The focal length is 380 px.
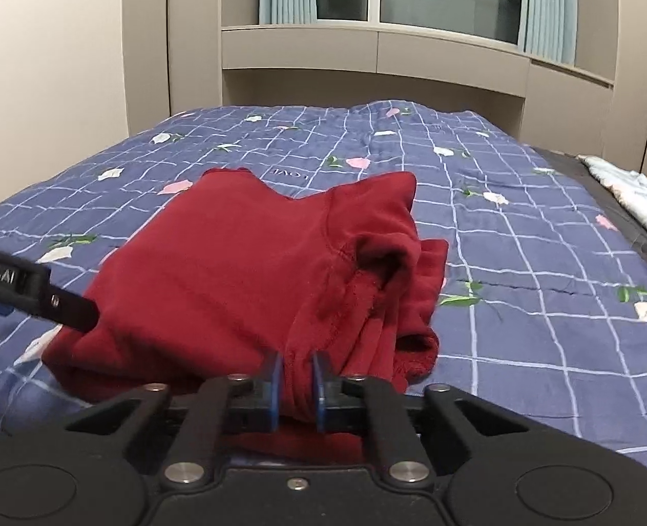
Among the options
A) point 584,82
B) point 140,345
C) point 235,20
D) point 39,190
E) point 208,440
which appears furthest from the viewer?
point 235,20

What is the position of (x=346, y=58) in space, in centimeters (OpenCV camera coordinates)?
(10.9, -89.1, 149.7)

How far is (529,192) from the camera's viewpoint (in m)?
0.54

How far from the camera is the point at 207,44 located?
59.48 inches

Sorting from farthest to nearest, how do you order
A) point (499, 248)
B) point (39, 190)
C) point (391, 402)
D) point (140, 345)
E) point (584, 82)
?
point (584, 82) → point (39, 190) → point (499, 248) → point (140, 345) → point (391, 402)

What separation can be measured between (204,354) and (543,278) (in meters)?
0.31

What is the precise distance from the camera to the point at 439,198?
482mm

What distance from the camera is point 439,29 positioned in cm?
196.8

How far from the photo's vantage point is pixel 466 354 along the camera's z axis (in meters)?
0.23

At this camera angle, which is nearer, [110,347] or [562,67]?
[110,347]

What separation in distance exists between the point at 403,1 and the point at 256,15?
89.2 cm

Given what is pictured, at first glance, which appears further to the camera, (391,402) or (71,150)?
(71,150)

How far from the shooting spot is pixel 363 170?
1.998ft

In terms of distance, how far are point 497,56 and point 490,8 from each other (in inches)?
36.10

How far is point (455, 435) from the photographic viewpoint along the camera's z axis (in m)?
0.07

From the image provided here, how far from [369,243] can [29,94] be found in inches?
62.22

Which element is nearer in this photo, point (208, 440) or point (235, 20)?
point (208, 440)

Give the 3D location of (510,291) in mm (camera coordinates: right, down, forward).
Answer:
(162, 24, 303)

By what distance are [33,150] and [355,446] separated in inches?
63.81

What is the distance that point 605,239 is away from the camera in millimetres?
395

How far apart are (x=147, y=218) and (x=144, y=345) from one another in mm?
286

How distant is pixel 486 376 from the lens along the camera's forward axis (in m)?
0.21

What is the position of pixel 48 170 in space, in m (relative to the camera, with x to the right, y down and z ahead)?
(-1.135, -0.393, 1.257)
